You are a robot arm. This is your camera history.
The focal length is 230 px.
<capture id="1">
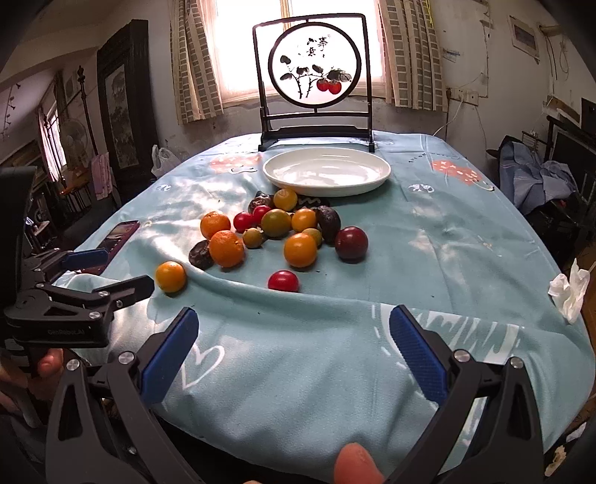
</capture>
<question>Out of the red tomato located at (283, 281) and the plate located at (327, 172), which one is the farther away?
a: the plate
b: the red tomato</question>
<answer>a</answer>
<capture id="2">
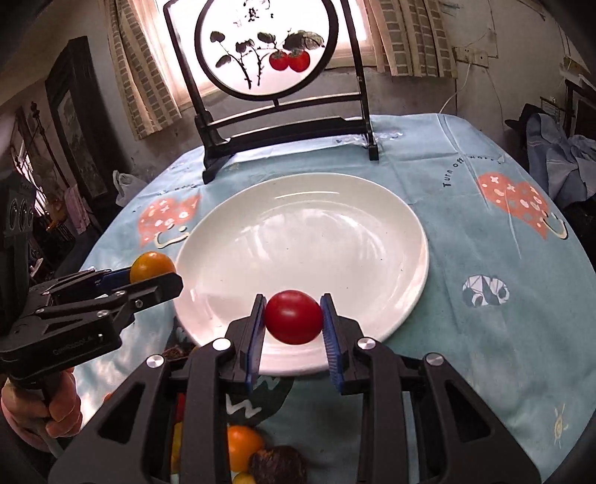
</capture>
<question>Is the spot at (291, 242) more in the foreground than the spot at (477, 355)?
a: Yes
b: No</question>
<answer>b</answer>
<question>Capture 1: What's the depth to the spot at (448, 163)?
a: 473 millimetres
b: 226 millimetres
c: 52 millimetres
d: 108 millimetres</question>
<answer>a</answer>
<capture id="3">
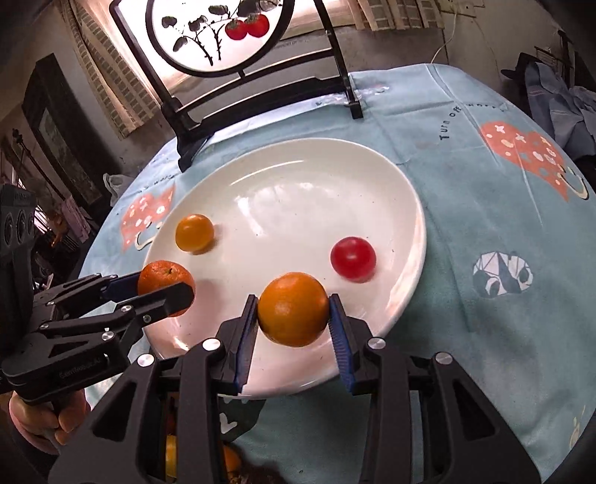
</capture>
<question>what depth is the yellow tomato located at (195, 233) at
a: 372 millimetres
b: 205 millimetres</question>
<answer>b</answer>
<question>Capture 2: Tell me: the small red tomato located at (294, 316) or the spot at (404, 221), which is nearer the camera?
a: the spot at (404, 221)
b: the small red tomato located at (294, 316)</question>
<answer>b</answer>
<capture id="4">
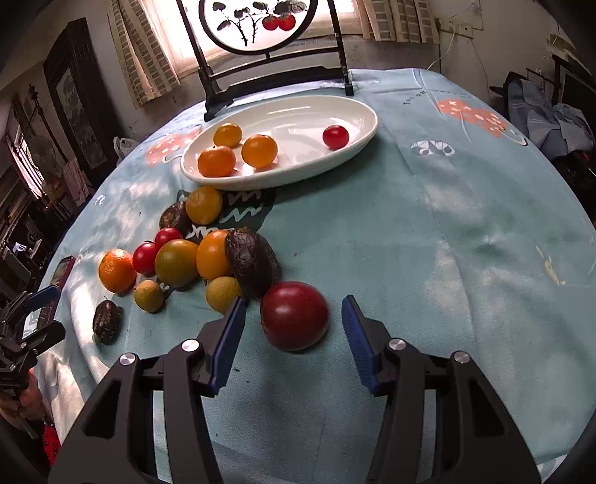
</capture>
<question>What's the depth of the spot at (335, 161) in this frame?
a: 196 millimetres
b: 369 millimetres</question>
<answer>a</answer>
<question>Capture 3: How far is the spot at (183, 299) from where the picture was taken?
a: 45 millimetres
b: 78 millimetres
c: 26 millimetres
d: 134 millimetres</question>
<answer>d</answer>
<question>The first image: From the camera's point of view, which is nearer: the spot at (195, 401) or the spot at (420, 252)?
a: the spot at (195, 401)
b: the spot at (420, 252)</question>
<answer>a</answer>
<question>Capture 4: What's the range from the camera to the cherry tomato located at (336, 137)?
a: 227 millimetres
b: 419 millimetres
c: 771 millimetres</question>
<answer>a</answer>
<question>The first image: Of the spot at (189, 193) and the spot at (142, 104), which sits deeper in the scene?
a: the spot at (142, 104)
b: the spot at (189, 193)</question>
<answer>a</answer>
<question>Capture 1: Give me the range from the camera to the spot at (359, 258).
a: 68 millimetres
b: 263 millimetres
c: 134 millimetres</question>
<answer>b</answer>
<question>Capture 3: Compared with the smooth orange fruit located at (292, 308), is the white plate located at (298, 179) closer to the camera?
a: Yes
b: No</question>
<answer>b</answer>
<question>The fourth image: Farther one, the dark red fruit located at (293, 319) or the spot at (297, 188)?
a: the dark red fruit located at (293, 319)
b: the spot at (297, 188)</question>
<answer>b</answer>
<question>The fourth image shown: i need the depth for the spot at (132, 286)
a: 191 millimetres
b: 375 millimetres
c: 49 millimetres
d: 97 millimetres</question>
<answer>a</answer>
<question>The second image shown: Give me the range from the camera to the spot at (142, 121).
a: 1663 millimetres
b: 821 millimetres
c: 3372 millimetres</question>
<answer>b</answer>
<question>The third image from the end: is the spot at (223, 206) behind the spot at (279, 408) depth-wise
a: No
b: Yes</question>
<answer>b</answer>
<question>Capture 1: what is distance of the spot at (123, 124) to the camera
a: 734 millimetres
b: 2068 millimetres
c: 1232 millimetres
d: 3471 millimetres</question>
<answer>c</answer>
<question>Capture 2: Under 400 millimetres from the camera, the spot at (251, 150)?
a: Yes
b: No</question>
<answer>b</answer>
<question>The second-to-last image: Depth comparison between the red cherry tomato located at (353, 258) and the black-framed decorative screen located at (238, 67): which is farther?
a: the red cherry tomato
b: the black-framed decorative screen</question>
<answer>b</answer>
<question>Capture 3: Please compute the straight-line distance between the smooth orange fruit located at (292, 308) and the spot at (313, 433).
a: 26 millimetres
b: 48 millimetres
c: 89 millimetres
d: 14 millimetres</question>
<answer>c</answer>
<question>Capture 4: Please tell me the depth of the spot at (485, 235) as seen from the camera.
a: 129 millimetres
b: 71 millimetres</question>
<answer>a</answer>
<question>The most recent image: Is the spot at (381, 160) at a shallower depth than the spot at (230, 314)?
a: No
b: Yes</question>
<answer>a</answer>
